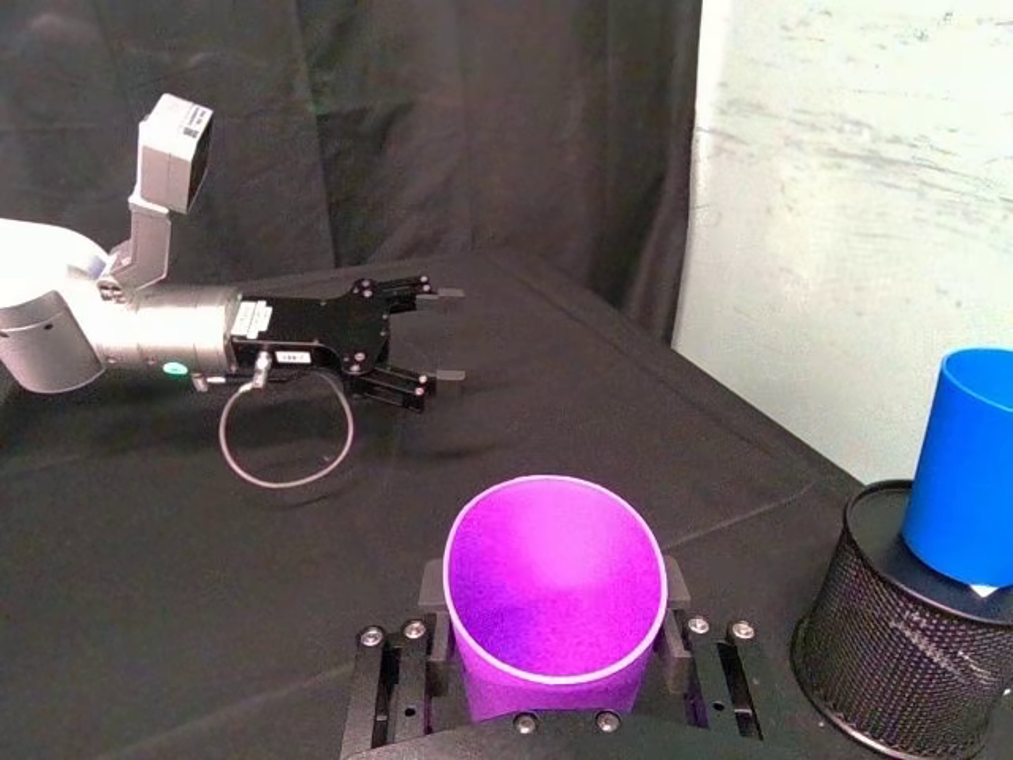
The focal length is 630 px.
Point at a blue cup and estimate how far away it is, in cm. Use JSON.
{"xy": [958, 521], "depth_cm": 23.8}
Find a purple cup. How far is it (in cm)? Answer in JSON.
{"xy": [554, 566], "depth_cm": 17.0}
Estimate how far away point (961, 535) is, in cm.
23.9
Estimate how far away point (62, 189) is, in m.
0.671
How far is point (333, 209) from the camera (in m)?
0.788
